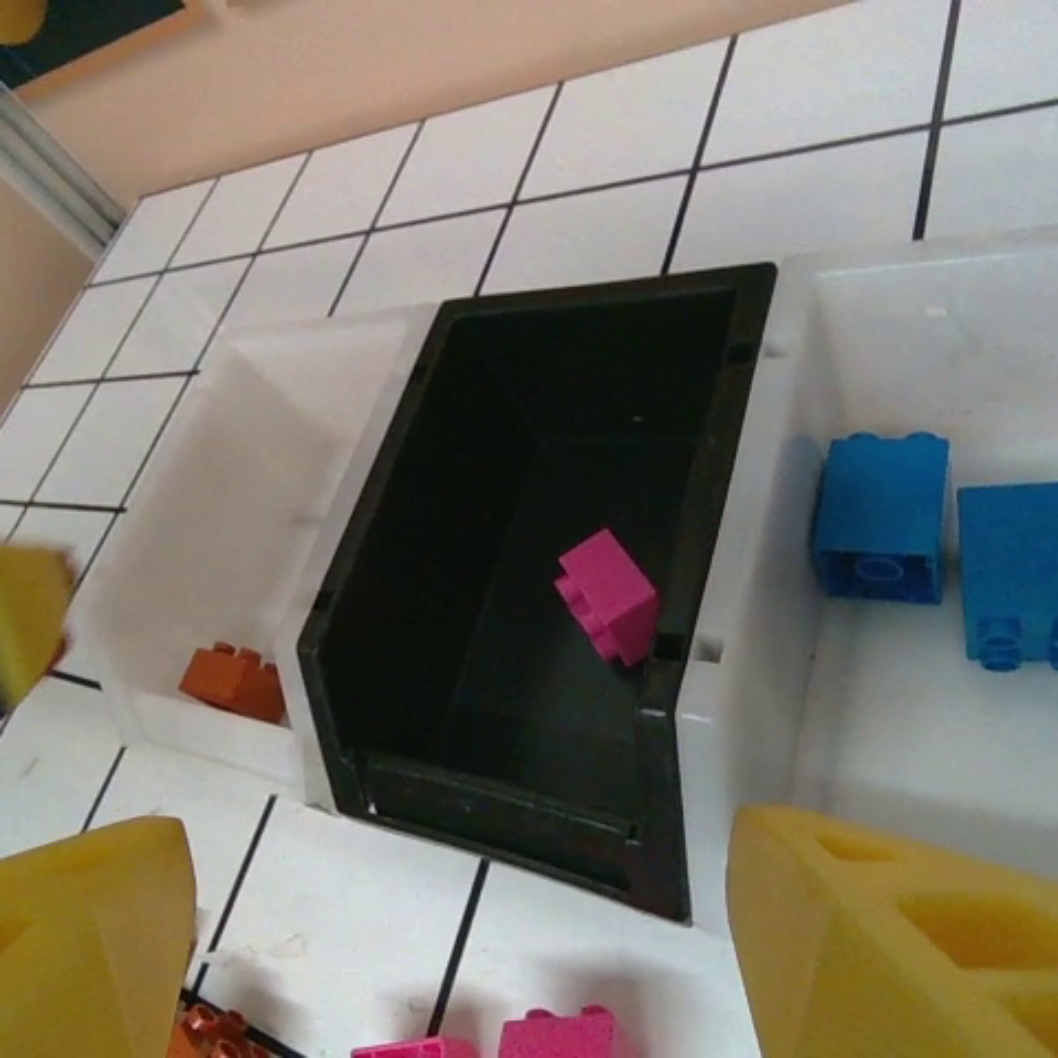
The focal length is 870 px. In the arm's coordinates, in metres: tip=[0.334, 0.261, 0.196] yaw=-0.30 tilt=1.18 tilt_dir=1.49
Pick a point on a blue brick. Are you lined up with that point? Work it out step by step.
Blue brick: pixel (1037, 567)
Where the gripper would land if it went straight down: (801, 1055)
Error right in the picture ≈ 0.090 m
Error up in the picture ≈ 0.097 m
Picture right, in the arm's axes = (cos(yaw), sin(yaw)) = (cos(-0.30), sin(-0.30)) = (0.955, -0.296)
Picture up, in the arm's axes = (-sin(yaw), cos(yaw)) = (0.296, 0.955)
Move = error right * picture right + error up * picture up = 0.090 * (0.955, -0.296) + 0.097 * (0.296, 0.955) = (0.115, 0.066) m
New position = tip + move = (0.334, 0.261) + (0.115, 0.066) = (0.449, 0.327) m
Distance to move = sqrt(0.115^2 + 0.066^2) = 0.133 m
Lined up (within 0.02 m)? 0.133 >= 0.02, so no
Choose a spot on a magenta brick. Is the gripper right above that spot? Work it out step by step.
Magenta brick: pixel (605, 589)
Where the gripper would land if it went straight down: (801, 1055)
Error right in the picture ≈ -0.020 m
Error up in the picture ≈ 0.127 m
Picture right, in the arm's axes = (cos(yaw), sin(yaw)) = (cos(-0.30), sin(-0.30)) = (0.955, -0.296)
Picture up, in the arm's axes = (-sin(yaw), cos(yaw)) = (0.296, 0.955)
Move = error right * picture right + error up * picture up = -0.020 * (0.955, -0.296) + 0.127 * (0.296, 0.955) = (0.018, 0.127) m
New position = tip + move = (0.334, 0.261) + (0.018, 0.127) = (0.352, 0.388) m
Distance to move = sqrt(0.018^2 + 0.127^2) = 0.128 m
Lined up (within 0.02 m)? 0.128 >= 0.02, so no
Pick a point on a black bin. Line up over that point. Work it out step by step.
Black bin: pixel (560, 413)
Where the gripper would land if it went straight down: (801, 1055)
Error right in the picture ≈ -0.029 m
Error up in the picture ≈ 0.217 m
Picture right, in the arm's axes = (cos(yaw), sin(yaw)) = (cos(-0.30), sin(-0.30)) = (0.955, -0.296)
Picture up, in the arm's axes = (-sin(yaw), cos(yaw)) = (0.296, 0.955)
Move = error right * picture right + error up * picture up = -0.029 * (0.955, -0.296) + 0.217 * (0.296, 0.955) = (0.037, 0.216) m
New position = tip + move = (0.334, 0.261) + (0.037, 0.216) = (0.371, 0.477) m
Distance to move = sqrt(0.037^2 + 0.216^2) = 0.219 m
Already lined up (within 0.02 m)? 0.219 >= 0.02, so no
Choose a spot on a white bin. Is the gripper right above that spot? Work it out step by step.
White bin: pixel (199, 567)
Where the gripper would land if it went straight down: (801, 1055)
Error right in the picture ≈ -0.193 m
Error up in the picture ≈ 0.191 m
Picture right, in the arm's axes = (cos(yaw), sin(yaw)) = (cos(-0.30), sin(-0.30)) = (0.955, -0.296)
Picture up, in the arm's axes = (-sin(yaw), cos(yaw)) = (0.296, 0.955)
Move = error right * picture right + error up * picture up = -0.193 * (0.955, -0.296) + 0.191 * (0.296, 0.955) = (-0.128, 0.240) m
New position = tip + move = (0.334, 0.261) + (-0.128, 0.240) = (0.206, 0.501) m
Distance to move = sqrt((-0.128)^2 + 0.240^2) = 0.272 m
Lined up (within 0.02 m)? 0.272 >= 0.02, so no
